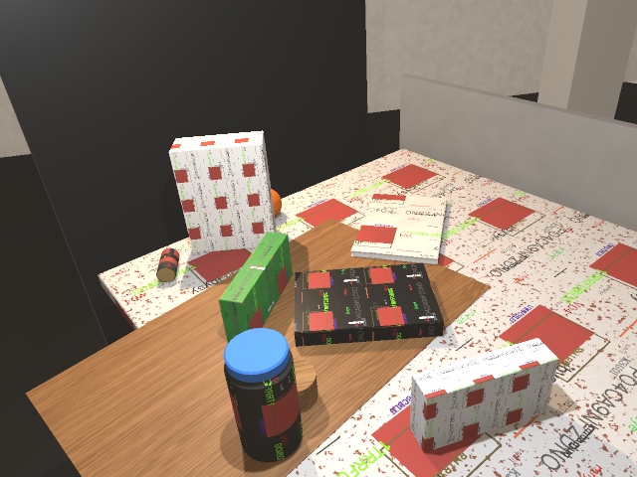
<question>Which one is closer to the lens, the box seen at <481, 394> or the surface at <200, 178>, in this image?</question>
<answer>The box seen at <481, 394>.</answer>
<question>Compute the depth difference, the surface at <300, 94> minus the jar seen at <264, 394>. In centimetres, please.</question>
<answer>72.8 centimeters.</answer>
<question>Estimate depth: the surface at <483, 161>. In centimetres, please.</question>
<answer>113.9 centimeters.</answer>
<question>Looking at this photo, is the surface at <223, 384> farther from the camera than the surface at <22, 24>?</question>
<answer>No.</answer>
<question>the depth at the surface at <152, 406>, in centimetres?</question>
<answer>66.5 centimeters.</answer>
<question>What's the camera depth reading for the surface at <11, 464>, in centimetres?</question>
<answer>164.2 centimeters.</answer>
